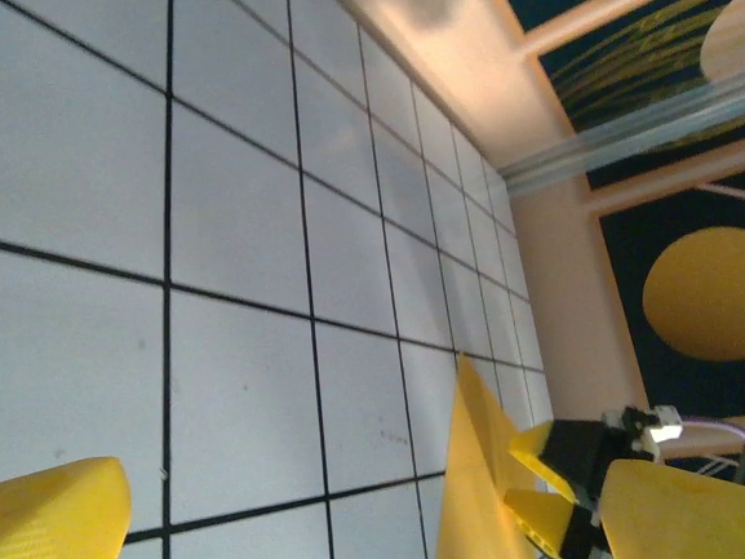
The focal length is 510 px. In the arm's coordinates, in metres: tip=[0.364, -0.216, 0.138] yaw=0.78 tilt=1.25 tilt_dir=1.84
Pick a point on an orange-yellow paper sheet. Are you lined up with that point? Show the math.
Orange-yellow paper sheet: at (483, 551)
Going straight down, the gripper lands at: (23, 519)
Gap right in the image ≈ 0.355 m
Gap up in the image ≈ 0.006 m, after correcting for the viewing angle (in raw pixels, the point is below the landing spot)
Image right, in the arm's axes = (cos(yaw), sin(yaw)) = (cos(0.78), sin(0.78)) = (0.711, 0.703)
Image up, in the arm's axes = (-sin(yaw), cos(yaw)) = (-0.703, 0.711)
Move = gap right * image right + gap up * image up = 0.355 * (0.711, 0.703) + 0.006 * (-0.703, 0.711) = (0.248, 0.254) m
Goal = tip + move = (0.364, -0.216) + (0.248, 0.254) = (0.612, 0.038) m
Length of the move = sqrt(0.248^2 + 0.254^2) = 0.355 m
Lined up (within 0.02 m)? 0.355 >= 0.02, so no
